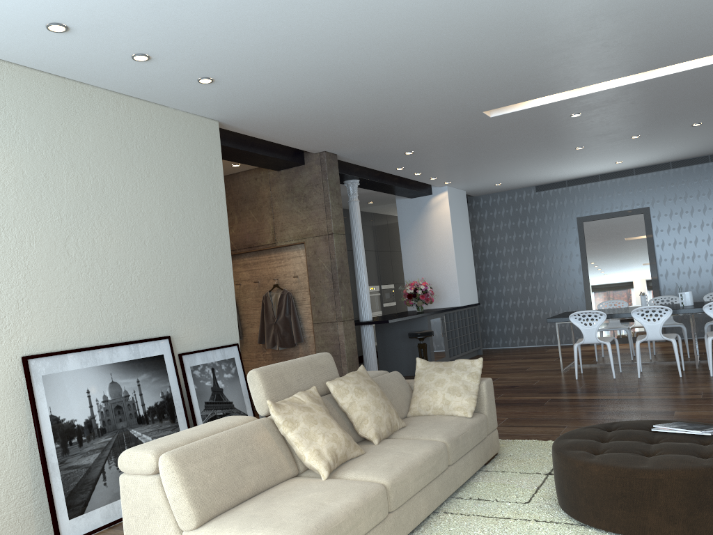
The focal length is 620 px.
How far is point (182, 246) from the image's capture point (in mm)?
5030

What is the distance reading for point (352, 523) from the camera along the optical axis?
269 cm

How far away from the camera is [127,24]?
358 cm

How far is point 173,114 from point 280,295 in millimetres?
2911

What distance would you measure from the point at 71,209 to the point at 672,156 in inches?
361

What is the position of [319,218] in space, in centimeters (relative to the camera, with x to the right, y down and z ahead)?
(-43, -57, 718)

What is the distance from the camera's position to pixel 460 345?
33.9 feet

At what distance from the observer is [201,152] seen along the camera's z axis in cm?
535

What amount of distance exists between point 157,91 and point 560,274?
8.62 meters

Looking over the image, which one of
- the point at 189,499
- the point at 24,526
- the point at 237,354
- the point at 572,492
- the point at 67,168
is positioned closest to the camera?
the point at 189,499

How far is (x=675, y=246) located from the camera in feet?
34.2

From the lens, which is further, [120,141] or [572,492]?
[120,141]

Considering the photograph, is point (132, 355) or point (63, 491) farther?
point (132, 355)

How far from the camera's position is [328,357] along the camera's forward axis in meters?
4.04

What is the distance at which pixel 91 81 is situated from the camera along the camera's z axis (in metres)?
4.38

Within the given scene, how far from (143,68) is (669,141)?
740 centimetres

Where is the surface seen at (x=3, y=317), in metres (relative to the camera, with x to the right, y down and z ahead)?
(-2.12, 0.30, 3.70)

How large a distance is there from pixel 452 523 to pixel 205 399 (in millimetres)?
2386

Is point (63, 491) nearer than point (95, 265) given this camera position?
Yes

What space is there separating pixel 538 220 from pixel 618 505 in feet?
29.9

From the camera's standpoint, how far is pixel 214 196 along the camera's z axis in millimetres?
5431

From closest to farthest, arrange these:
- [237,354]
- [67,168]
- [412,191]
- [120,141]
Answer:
1. [67,168]
2. [120,141]
3. [237,354]
4. [412,191]

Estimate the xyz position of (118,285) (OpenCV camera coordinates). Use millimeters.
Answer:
(-1713, 133, 4450)
